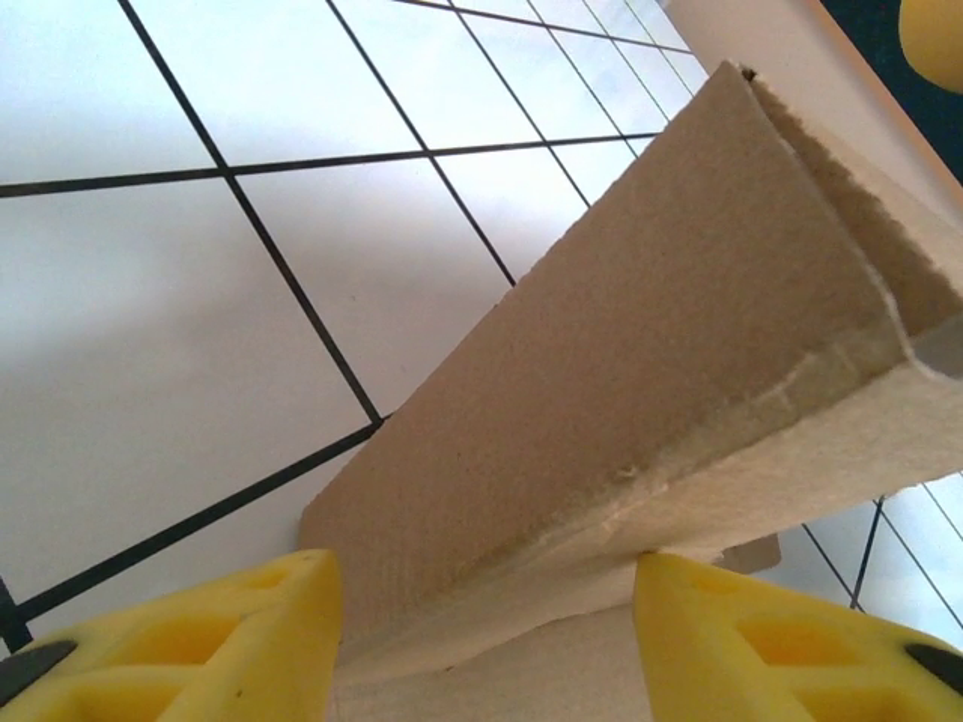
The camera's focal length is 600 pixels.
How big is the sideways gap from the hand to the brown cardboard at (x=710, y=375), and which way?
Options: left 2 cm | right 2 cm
right 2 cm

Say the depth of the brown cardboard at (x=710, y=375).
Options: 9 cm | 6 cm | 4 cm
6 cm

